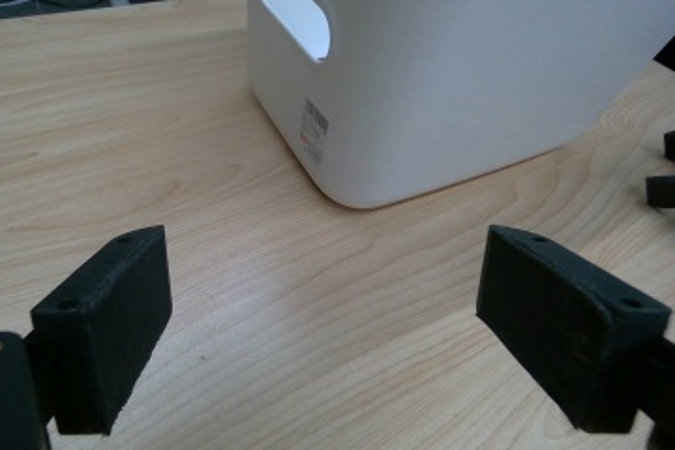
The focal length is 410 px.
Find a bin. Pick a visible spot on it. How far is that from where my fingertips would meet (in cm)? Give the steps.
Where the fingertips would meet: pixel (319, 252), depth ≈ 11.4 cm
Bin: pixel (450, 92), depth ≈ 19.4 cm
Forward = object depth - fingertip depth = 19.4 - 11.4 = 8.0 cm
Right of the fingertips ≈ 7.0 cm
Down from the fingertips ≈ -7.1 cm
Total distance = √(forward² + right² + down²) = √(8.0² + 7.0² + (-7.1)²) = 12.8 cm
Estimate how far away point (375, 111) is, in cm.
19.8
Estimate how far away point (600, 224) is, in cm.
29.4
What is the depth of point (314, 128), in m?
0.238
